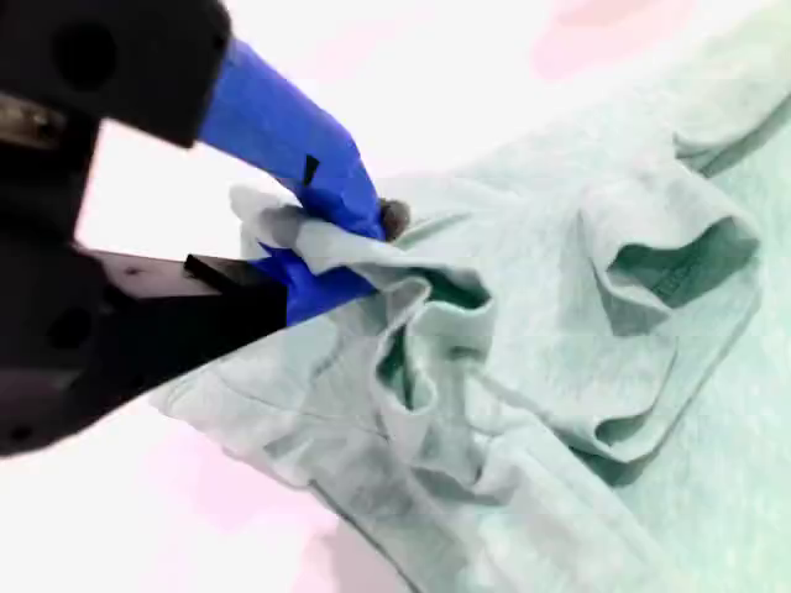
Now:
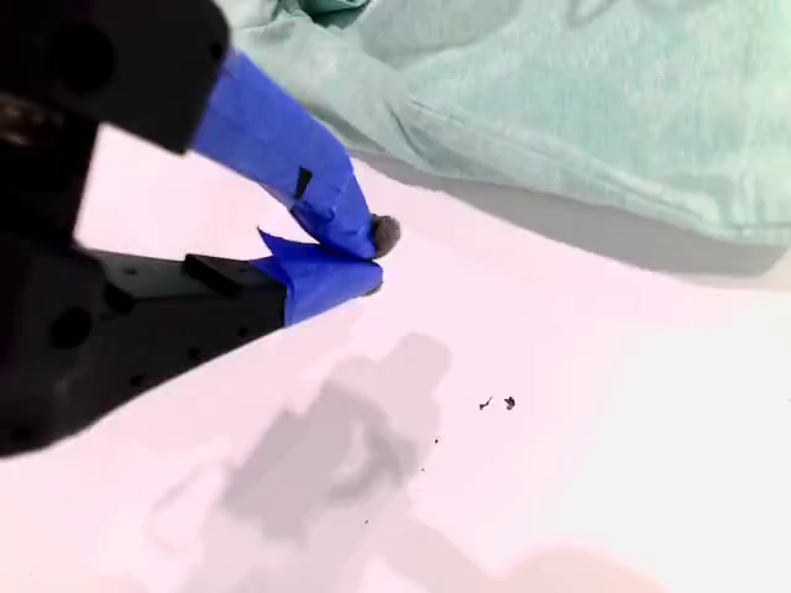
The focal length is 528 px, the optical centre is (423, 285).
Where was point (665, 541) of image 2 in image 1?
out of view
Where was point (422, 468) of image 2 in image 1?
out of view
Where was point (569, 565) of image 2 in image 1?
out of view
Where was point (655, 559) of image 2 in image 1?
out of view
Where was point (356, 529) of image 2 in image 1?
out of view
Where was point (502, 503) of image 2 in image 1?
out of view
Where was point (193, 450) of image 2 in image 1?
out of view
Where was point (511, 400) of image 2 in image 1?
out of view
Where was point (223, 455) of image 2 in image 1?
out of view
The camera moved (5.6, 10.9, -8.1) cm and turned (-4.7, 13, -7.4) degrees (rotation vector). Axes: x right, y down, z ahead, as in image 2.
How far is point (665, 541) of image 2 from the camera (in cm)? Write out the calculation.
Same point in image 1: out of view, so can't triangulate
Depth by eye ≈ 11.6 cm
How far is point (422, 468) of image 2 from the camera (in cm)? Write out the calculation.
Same point in image 1: out of view, so can't triangulate
Depth by eye ≈ 14.1 cm
